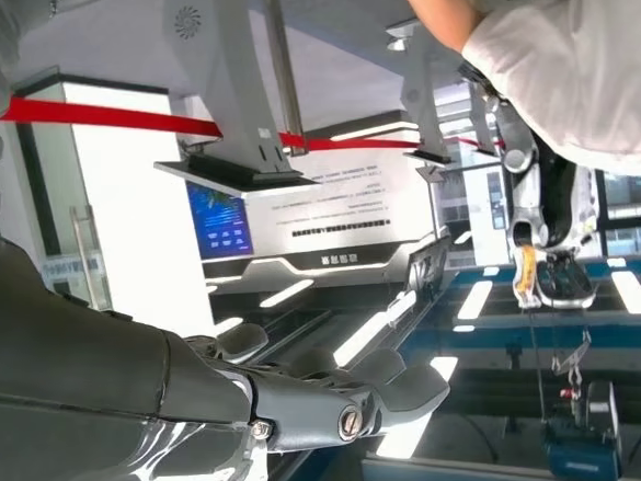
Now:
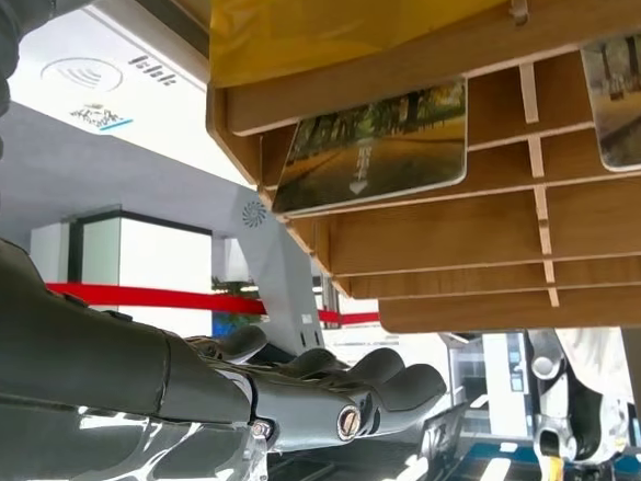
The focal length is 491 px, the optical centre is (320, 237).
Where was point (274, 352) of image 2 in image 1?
[234, 171]
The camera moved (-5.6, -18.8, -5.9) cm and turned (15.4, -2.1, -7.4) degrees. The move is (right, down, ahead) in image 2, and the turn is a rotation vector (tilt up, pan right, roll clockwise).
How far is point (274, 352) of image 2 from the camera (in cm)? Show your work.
Match in image 1: (234, 171)
Lens distortion: small
With the camera's turn undone = (234, 171) rotated by (-15.4, 2.1, 7.4) degrees = (253, 294)
Parallax in y = 294 - 352 = -58 px
Pixels from centre = 294 - 237 = 57 px
Depth = (focal length * move down - pixels from centre * move ahead) / parallax = (491 * (-18.8) - 57 * (-5.9)) / (-58) = (-9230.8 - (-336.3)) / (-58) = -8894.5 / (-58) = 153.4 cm
